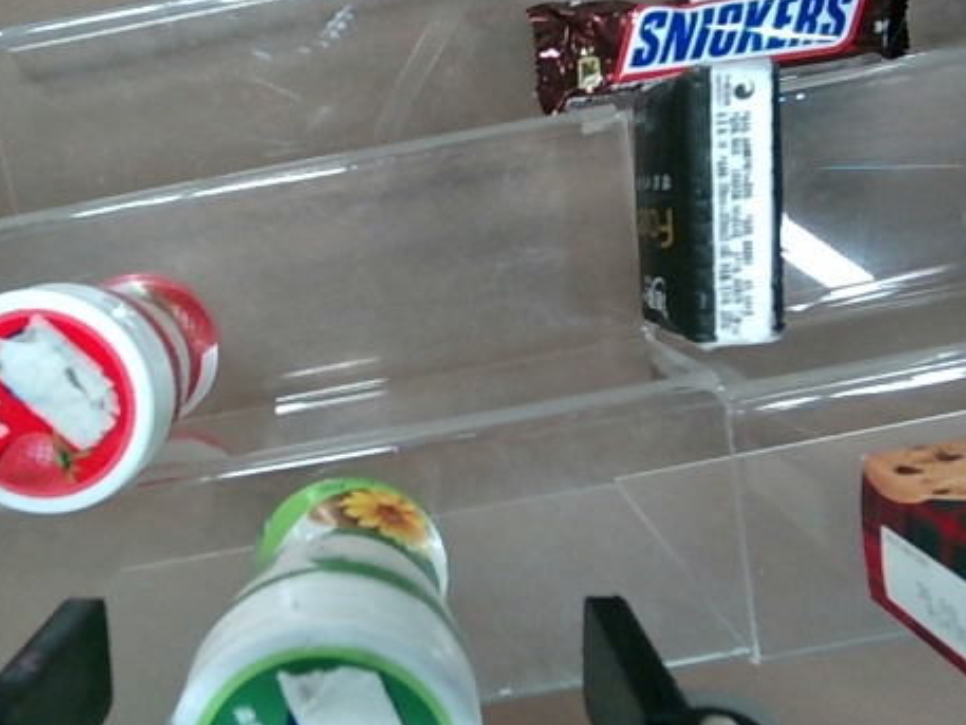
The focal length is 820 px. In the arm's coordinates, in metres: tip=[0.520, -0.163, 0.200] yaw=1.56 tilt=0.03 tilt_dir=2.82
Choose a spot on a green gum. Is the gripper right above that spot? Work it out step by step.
Green gum: at (328, 698)
Spot straight below the gripper: (349, 606)
Error right in the image ~ -0.002 m
Error up in the image ~ -0.004 m
Image right, in the arm's axes = (cos(yaw), sin(yaw)) = (cos(1.56), sin(1.56)) = (0.011, 1.000)
Image up, in the arm's axes = (-sin(yaw), cos(yaw)) = (-1.000, 0.011)
Move = error right * image right + error up * image up = -0.002 * (0.011, 1.000) + (-0.004) * (-1.000, 0.011) = (0.004, -0.002) m
Target = tip + move = (0.520, -0.163) + (0.004, -0.002) = (0.524, -0.165) m
Distance to move = sqrt(0.004**2 + (-0.002)**2) = 0.004 m
Lined up (within 0.02 m)? 0.004 < 0.02, so yes
